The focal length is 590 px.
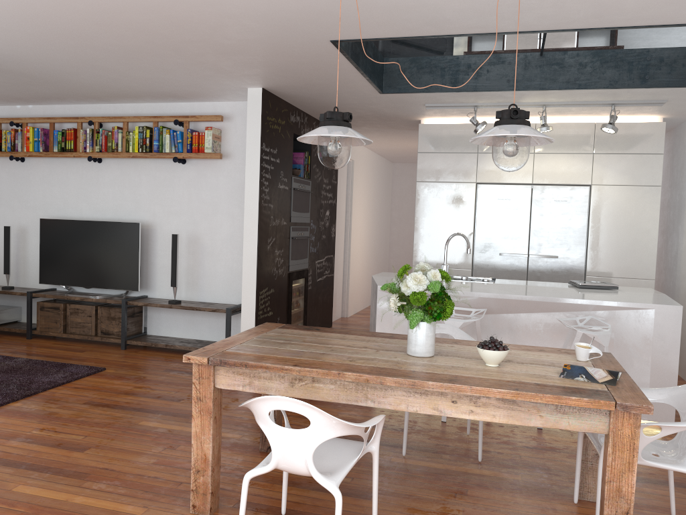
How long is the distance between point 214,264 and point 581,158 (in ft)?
12.6

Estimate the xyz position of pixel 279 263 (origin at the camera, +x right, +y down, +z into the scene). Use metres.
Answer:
(-0.62, 0.06, 5.84)

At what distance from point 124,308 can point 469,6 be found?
437 centimetres

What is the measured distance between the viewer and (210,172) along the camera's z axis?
6.00 metres

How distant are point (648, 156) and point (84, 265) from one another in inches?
229

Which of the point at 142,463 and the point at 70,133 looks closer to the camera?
the point at 142,463

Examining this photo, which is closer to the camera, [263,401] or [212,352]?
[263,401]

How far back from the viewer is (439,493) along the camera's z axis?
3.00 metres

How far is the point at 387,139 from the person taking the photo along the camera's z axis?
813cm

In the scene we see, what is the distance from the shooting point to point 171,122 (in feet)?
20.0

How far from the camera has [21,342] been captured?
240 inches

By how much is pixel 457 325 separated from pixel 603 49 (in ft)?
8.37

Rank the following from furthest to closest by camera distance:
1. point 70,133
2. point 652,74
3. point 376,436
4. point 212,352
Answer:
point 70,133 > point 652,74 > point 212,352 > point 376,436

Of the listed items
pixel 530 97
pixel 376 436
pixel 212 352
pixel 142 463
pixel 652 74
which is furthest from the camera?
pixel 530 97

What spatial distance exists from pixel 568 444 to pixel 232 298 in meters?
3.48

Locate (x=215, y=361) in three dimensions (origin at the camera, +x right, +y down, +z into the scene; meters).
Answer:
(-0.56, 0.45, 2.59)

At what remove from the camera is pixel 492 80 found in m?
4.99

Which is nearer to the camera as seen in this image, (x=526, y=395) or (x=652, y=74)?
(x=526, y=395)

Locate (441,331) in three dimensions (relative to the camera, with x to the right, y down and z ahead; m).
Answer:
(0.64, 0.48, 3.87)

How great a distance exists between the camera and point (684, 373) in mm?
5601

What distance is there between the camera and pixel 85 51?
4294 millimetres

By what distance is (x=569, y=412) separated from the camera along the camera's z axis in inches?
88.8

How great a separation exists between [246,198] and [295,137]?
1.33 m
